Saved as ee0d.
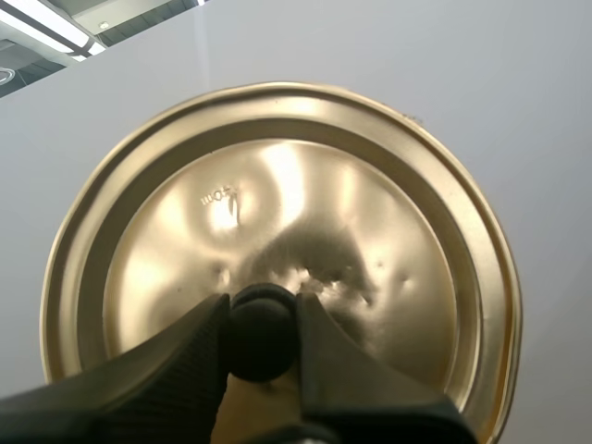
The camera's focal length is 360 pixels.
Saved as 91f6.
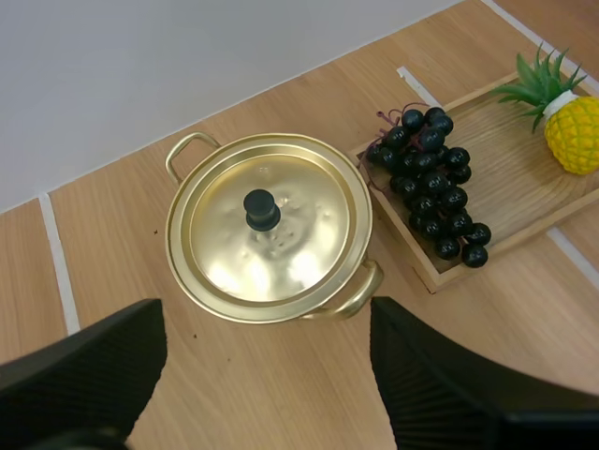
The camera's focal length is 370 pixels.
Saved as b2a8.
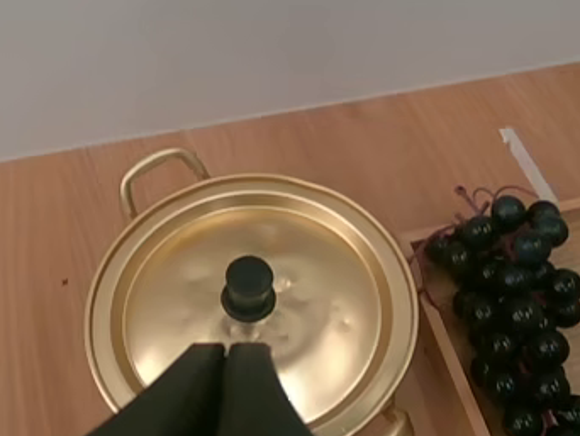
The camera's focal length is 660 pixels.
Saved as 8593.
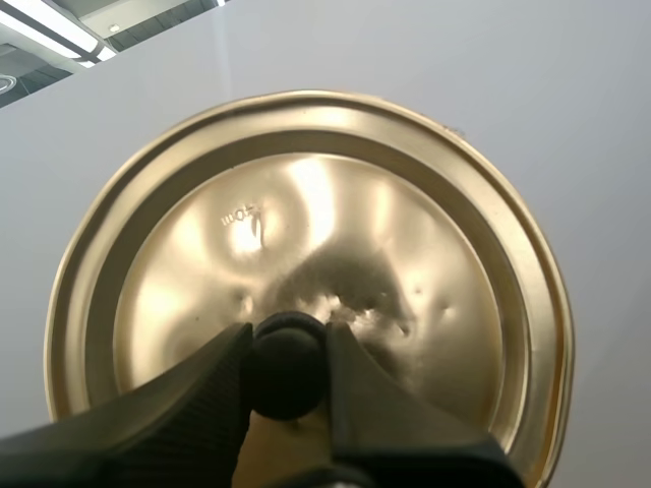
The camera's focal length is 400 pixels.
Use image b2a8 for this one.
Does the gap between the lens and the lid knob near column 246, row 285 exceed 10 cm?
Yes.

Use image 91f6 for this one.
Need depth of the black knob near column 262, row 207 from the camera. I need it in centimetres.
The depth is 27.0 cm.

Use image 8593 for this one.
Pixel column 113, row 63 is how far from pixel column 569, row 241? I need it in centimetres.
Somewhere around 53.5 cm.

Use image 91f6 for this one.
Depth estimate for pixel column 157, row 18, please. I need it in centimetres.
Depth: 32.3 cm.

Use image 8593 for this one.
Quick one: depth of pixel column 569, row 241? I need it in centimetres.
About 40.7 cm.

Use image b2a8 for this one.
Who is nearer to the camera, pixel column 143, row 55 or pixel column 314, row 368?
Closer: pixel column 314, row 368

